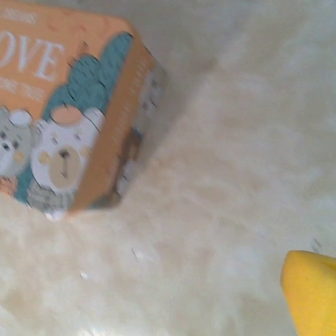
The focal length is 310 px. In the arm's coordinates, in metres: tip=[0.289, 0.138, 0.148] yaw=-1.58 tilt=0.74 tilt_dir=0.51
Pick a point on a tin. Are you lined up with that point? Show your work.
Tin: at (36, 99)
Going straight down, the gripper lands at: (213, 231)
Offset right in the picture ≈ -0.096 m
Offset up in the picture ≈ 0.086 m
Picture right, in the arm's axes = (cos(yaw), sin(yaw)) = (cos(-1.58), sin(-1.58)) = (-0.009, -1.000)
Picture up, in the arm's axes = (-sin(yaw), cos(yaw)) = (1.000, -0.009)
Move = offset right · picture right + offset up · picture up = -0.096 · (-0.009, -1.000) + 0.086 · (1.000, -0.009) = (0.087, 0.095) m
Goal = tip + move = (0.289, 0.138) + (0.087, 0.095) = (0.376, 0.233) m
Distance to move = √(0.087² + 0.095²) = 0.129 m
Lined up (within 0.02 m)? 0.129 ≥ 0.02, so no
